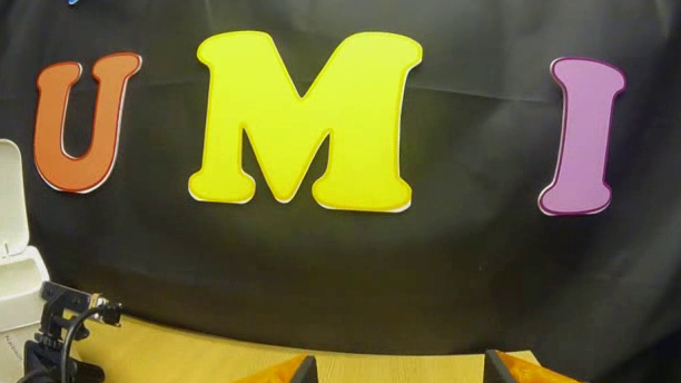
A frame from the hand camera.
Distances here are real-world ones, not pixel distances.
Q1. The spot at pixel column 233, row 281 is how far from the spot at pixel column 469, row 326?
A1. 50 centimetres

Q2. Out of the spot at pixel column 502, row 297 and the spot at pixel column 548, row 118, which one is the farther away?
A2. the spot at pixel column 502, row 297

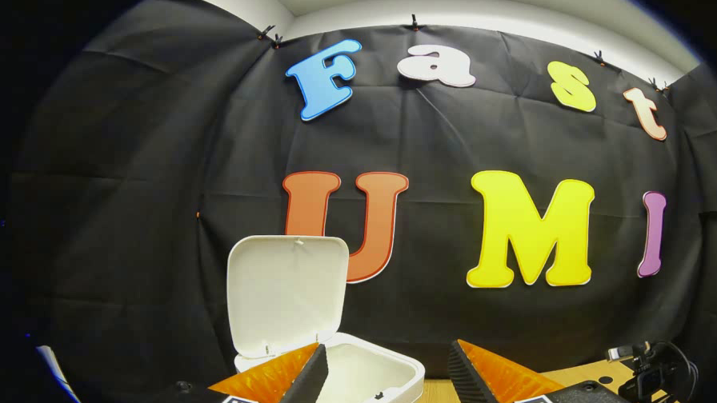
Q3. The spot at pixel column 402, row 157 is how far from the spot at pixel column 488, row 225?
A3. 26 centimetres

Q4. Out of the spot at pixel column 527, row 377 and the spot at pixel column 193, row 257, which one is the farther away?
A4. the spot at pixel column 193, row 257

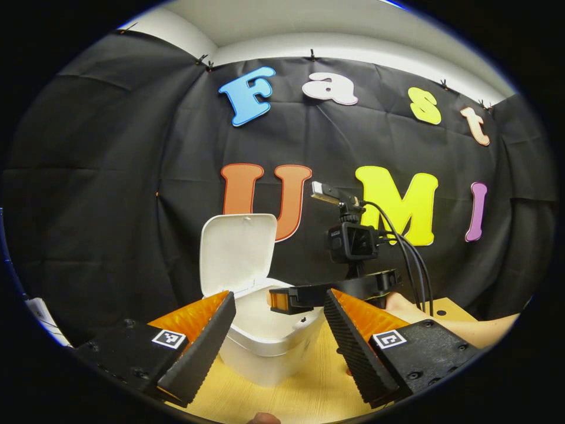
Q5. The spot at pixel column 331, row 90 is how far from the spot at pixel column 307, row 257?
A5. 71 centimetres

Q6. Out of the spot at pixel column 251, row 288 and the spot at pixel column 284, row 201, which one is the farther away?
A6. the spot at pixel column 284, row 201

